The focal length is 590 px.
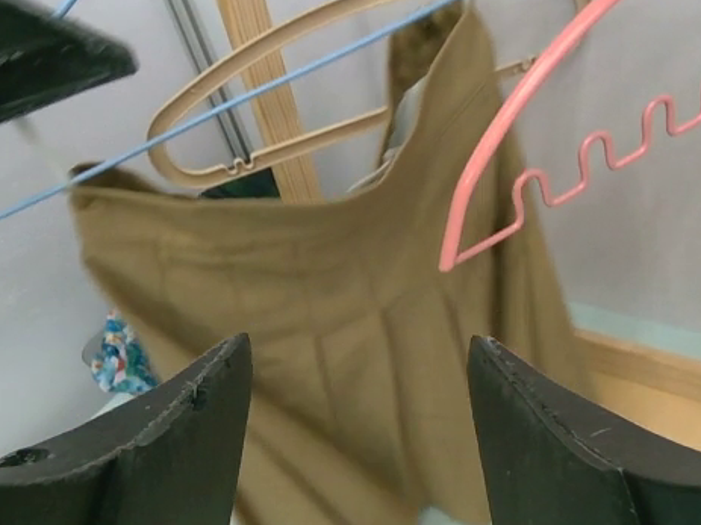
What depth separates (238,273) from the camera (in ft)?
1.168

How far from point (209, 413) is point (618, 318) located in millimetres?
740

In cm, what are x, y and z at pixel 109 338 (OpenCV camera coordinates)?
(-33.0, 10.4, 81.4)

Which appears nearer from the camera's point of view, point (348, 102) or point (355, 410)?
point (355, 410)

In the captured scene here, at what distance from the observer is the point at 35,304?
2.671ft

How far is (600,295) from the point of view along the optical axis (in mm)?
754

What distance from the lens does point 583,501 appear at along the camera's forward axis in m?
0.070

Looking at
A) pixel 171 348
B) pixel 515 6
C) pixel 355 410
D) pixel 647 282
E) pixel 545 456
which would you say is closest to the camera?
pixel 545 456

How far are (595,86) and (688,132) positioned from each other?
0.098 meters

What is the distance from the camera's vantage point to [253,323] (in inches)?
14.97

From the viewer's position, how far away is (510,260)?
444mm

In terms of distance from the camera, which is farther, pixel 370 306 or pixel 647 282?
pixel 647 282

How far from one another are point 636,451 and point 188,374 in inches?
3.09

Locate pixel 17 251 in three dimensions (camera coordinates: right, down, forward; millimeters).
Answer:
(-437, -14, 782)

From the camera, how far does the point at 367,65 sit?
75.7cm

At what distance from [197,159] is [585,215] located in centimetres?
60.2

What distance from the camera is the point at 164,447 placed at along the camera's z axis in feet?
0.277

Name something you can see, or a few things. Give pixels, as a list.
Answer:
- pink hanger [551,61]
